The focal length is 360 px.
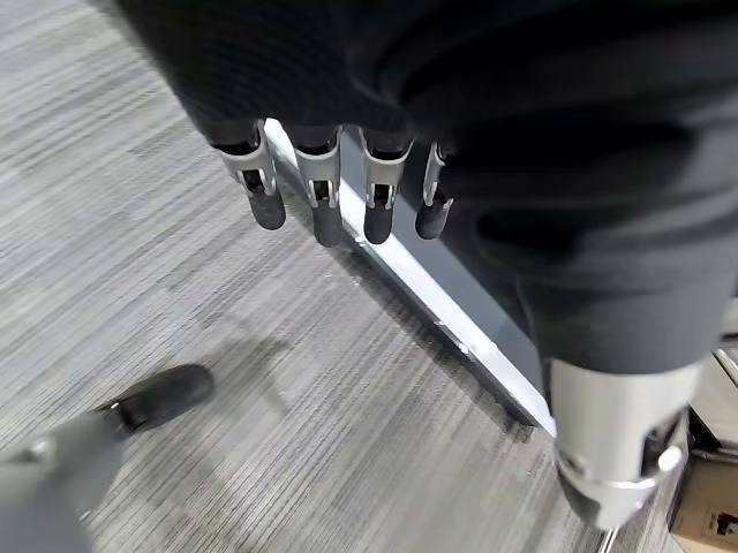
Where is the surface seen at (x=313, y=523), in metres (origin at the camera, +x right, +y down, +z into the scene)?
(-0.090, 0.320, 0.511)

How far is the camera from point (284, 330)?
0.552 meters

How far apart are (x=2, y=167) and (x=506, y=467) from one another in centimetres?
87.3

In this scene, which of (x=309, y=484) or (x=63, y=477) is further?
(x=309, y=484)

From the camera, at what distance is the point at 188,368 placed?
1.618 feet

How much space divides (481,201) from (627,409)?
49 millimetres

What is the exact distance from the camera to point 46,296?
1.509ft

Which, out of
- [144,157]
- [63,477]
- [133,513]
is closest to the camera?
[63,477]

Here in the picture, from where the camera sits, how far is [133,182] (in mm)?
519

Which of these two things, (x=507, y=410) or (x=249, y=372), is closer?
(x=249, y=372)

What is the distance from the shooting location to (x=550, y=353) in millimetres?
75

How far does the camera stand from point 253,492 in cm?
49.5

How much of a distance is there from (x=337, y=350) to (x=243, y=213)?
26.0 centimetres

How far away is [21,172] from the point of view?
18.71 inches

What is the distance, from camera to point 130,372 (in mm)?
474

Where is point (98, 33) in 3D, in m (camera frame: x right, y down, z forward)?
(-0.421, -0.399, 0.540)

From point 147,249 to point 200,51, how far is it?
0.533 metres

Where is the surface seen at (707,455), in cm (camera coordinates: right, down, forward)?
(71.2, 34.2, 77.4)

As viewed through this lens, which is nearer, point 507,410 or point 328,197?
point 328,197

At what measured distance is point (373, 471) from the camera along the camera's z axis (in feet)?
1.814

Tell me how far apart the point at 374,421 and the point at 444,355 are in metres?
0.168

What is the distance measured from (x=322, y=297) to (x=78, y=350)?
0.322 m

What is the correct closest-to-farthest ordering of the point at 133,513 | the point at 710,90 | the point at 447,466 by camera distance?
the point at 710,90, the point at 133,513, the point at 447,466
